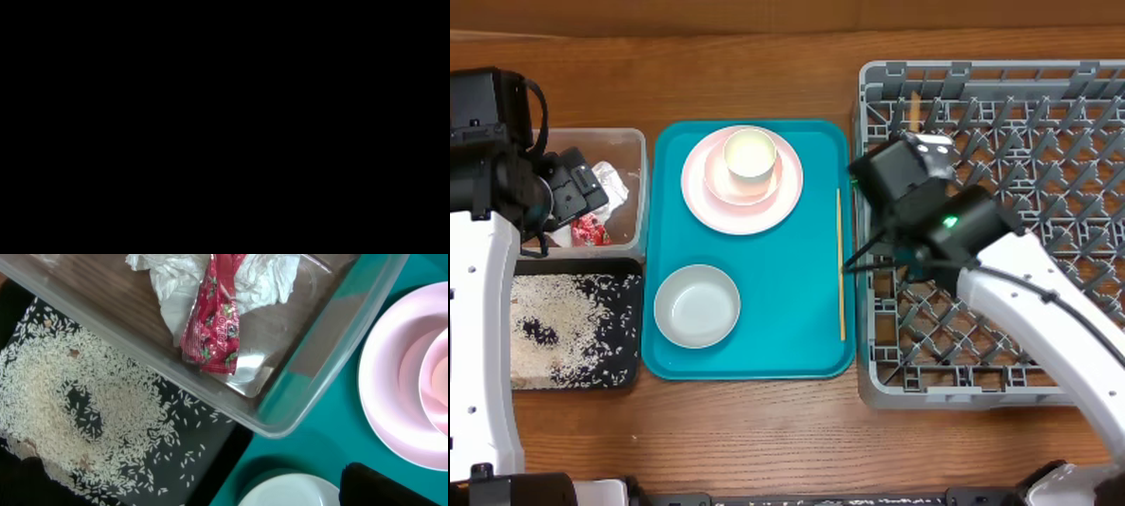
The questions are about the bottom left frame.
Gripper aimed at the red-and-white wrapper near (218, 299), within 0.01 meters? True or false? False.
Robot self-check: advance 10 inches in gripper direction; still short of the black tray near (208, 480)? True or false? False.
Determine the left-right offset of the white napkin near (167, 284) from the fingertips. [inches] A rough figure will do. It comes to 1 inch to the left.
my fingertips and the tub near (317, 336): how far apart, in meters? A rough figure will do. 0.22 meters, roughly.
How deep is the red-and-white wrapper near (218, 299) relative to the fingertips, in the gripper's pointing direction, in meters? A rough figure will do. Estimated 0.19 meters.
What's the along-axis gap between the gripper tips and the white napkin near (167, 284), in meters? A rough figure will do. Approximately 0.20 meters.
